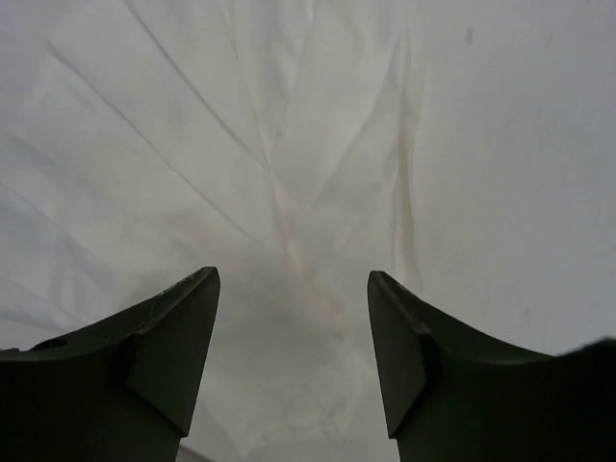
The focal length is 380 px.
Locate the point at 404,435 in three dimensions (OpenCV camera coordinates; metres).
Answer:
(0.025, 0.052, 0.097)

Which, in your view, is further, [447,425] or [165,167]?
[165,167]

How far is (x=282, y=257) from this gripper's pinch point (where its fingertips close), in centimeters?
20.3

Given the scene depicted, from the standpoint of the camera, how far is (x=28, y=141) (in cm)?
33.0

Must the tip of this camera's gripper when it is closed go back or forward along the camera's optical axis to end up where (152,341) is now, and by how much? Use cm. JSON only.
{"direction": "back", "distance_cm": 6.1}

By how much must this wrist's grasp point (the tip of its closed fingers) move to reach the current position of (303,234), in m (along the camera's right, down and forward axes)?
(0.002, -0.019, 0.198)

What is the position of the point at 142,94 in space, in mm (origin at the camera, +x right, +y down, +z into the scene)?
(-144, -124, 327)

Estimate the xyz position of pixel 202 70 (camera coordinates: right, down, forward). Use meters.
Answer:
(-0.091, -0.144, 0.324)

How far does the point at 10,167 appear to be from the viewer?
0.33 metres

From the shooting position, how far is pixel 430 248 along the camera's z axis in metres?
0.35

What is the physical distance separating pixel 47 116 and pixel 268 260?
0.23 meters

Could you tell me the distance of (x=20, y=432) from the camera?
5.3cm

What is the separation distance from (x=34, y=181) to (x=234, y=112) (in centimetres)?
19.2

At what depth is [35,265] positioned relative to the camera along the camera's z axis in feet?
1.14

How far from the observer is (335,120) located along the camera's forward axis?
1.090 feet

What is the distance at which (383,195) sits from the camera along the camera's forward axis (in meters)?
0.34

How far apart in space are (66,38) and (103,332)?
34.1 cm

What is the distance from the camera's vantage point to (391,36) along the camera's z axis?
0.32 metres

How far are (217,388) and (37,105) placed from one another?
307mm

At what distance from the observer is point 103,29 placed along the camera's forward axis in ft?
1.04

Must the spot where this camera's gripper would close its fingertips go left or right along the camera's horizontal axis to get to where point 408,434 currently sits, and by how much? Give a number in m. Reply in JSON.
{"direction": "right", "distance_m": 0.031}

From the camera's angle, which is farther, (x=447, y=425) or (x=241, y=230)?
(x=241, y=230)

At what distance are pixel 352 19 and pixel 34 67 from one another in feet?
0.91

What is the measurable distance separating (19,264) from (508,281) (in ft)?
1.52

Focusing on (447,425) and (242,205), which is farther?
(242,205)
